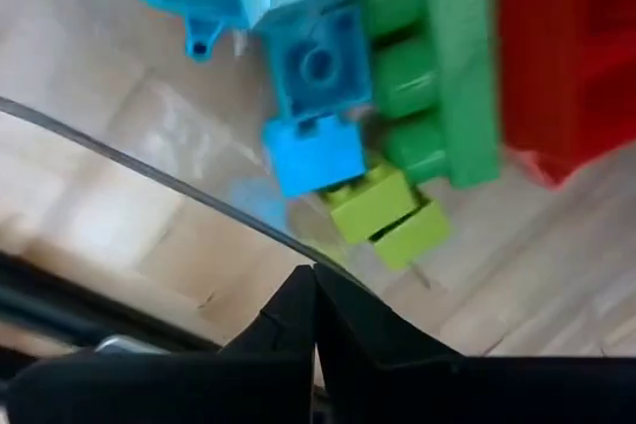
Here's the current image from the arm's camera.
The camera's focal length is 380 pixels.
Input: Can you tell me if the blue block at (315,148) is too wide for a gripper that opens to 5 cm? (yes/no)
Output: no
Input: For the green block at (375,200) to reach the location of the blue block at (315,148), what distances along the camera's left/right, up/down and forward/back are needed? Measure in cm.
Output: 2.8 to the left, 2.0 up, 1.6 back
